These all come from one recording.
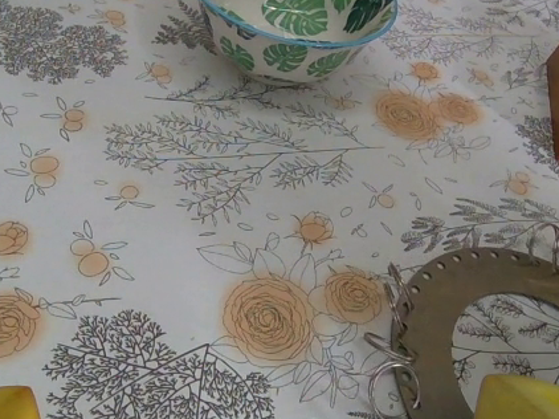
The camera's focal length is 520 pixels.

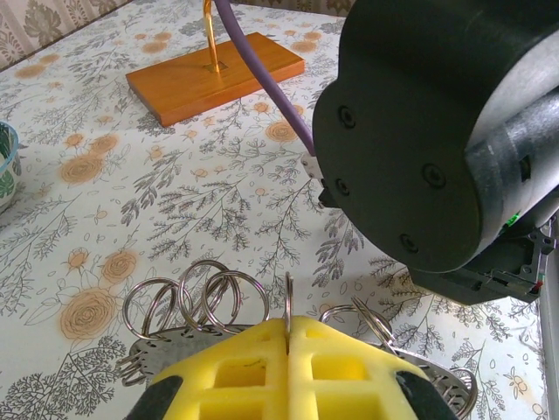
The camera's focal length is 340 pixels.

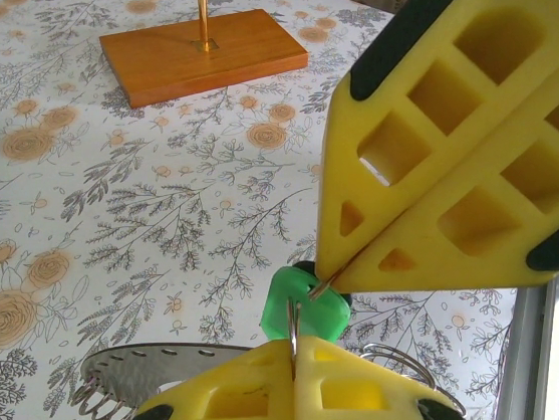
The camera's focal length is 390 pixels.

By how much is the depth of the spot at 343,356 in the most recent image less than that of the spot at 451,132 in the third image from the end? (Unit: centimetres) 25.0
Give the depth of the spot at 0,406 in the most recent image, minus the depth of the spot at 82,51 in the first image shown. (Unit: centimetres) -7.0
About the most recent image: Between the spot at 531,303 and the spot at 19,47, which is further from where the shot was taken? spot at 19,47
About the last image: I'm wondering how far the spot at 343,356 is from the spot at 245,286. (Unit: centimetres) 21.2
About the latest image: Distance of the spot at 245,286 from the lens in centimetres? 28.6
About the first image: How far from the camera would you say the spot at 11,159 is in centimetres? 23.7
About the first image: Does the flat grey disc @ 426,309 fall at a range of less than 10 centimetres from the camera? No
